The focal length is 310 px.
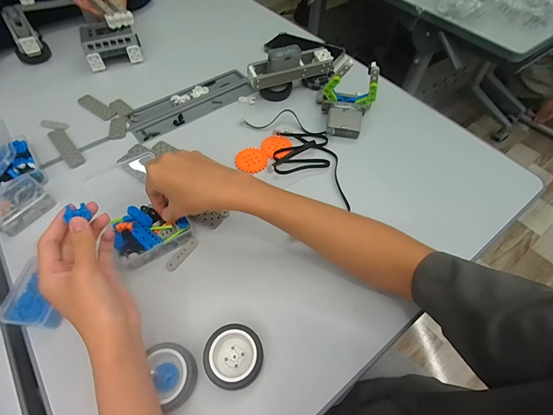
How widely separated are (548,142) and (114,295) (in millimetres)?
1759

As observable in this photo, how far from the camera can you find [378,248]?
12.76 inches

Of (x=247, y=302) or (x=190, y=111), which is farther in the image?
(x=190, y=111)

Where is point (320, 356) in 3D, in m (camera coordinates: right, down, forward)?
(0.048, 0.163, 0.337)

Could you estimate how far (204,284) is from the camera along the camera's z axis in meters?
0.376

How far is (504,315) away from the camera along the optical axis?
0.250m

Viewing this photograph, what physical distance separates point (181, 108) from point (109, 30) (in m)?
0.230

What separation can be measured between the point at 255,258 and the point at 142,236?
0.144 metres

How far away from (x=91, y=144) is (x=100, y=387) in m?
0.382

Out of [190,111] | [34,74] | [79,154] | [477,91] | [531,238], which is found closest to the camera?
[79,154]

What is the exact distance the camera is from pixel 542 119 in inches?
56.25

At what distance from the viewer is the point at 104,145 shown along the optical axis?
0.490 m

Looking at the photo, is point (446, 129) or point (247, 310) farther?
point (446, 129)

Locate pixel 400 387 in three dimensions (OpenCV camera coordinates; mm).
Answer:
(161, 235, 408)

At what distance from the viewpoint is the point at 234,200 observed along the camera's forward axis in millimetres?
323

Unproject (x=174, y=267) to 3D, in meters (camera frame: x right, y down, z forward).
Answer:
(-0.128, 0.075, 0.382)

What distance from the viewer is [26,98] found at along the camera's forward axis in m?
0.564

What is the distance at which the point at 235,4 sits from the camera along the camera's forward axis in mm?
822

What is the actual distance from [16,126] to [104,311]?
44.4 centimetres

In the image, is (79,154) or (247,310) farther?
(79,154)

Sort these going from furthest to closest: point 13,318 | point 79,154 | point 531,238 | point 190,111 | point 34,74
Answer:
point 531,238 → point 34,74 → point 190,111 → point 79,154 → point 13,318

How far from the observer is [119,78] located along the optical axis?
0.627 metres

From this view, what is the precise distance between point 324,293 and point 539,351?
0.639 ft
